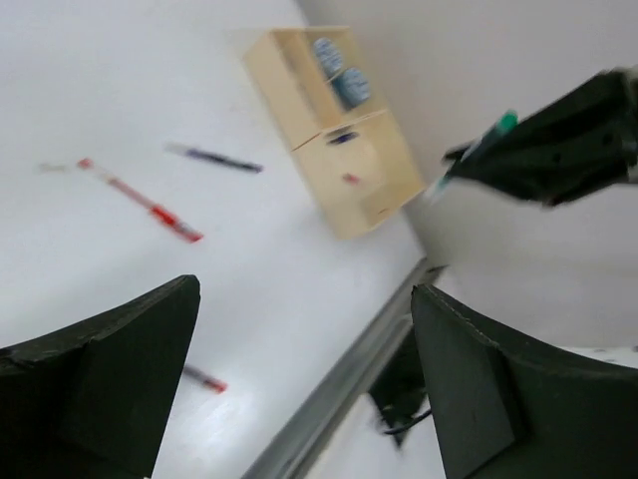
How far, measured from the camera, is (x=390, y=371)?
649 millimetres

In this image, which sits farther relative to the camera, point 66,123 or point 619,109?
point 66,123

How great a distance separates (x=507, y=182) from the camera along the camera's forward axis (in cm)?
33.1

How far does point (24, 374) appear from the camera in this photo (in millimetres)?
62

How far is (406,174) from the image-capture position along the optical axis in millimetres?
768

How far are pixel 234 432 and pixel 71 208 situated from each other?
298mm

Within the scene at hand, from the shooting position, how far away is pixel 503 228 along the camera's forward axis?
0.772 metres

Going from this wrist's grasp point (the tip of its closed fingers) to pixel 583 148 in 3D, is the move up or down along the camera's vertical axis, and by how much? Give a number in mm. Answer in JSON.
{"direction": "up", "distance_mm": 83}

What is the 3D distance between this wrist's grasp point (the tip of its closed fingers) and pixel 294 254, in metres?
0.429

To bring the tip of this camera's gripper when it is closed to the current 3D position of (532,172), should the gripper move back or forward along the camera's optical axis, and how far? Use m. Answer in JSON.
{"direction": "forward", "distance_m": 0.158}

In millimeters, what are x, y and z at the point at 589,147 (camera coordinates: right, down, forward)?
(187, -66, 268)

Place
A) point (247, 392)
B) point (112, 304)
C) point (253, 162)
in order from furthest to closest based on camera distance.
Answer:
point (253, 162) > point (247, 392) > point (112, 304)

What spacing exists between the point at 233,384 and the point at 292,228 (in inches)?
9.38

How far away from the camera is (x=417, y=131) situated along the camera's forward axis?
2.580 ft

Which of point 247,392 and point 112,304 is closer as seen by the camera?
point 112,304

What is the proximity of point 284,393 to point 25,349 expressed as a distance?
0.459 meters

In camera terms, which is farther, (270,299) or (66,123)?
(270,299)

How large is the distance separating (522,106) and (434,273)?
37.1cm

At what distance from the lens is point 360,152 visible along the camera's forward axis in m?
0.757

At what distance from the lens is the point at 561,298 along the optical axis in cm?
76.7

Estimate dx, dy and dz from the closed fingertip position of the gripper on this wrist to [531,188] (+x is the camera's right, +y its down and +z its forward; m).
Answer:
(0.185, -0.063, 0.177)

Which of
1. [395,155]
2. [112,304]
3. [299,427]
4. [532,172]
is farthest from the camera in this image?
[395,155]

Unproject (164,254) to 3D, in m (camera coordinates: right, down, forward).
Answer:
(-0.174, 0.013, 0.440)

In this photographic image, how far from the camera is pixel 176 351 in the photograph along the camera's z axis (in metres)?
0.127

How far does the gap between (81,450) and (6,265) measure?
1.131 ft

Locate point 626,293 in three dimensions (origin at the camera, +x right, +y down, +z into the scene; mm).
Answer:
(552, 91, 695)

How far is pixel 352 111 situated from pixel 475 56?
0.758ft
